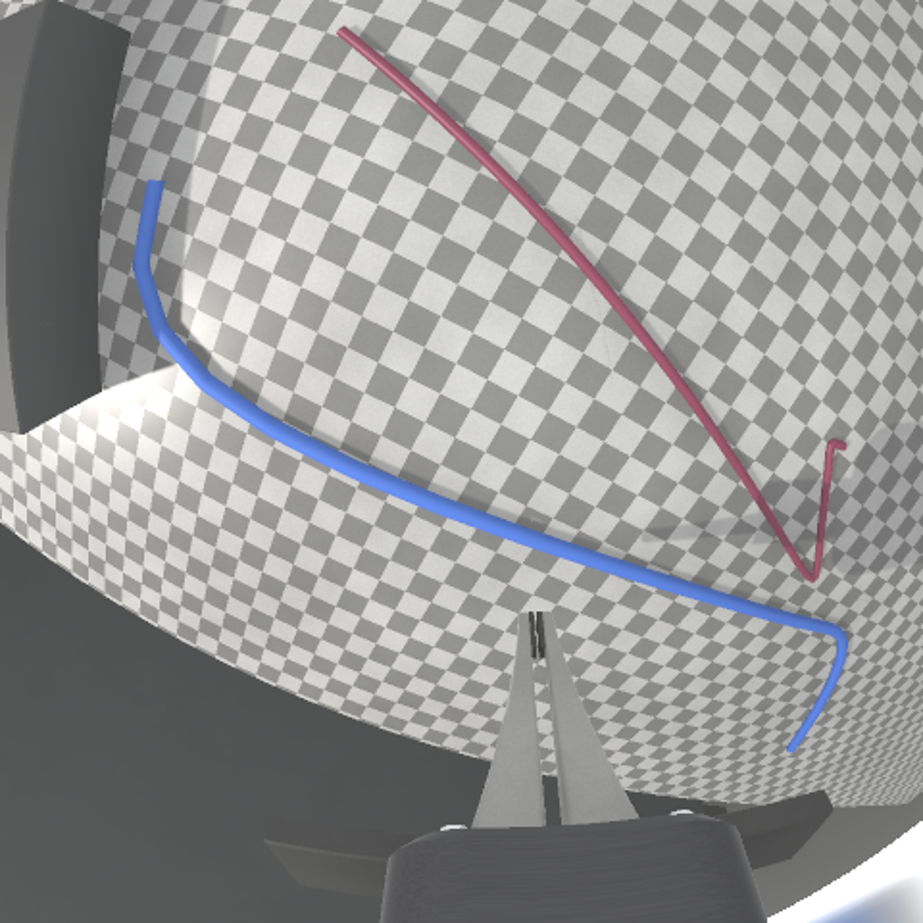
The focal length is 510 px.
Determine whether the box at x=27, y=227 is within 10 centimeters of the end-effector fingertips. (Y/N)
N
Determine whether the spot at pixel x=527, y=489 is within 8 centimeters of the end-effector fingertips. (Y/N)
Y
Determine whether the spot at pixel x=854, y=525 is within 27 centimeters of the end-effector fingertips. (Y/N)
Y
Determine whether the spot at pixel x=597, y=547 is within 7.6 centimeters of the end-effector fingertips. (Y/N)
Y
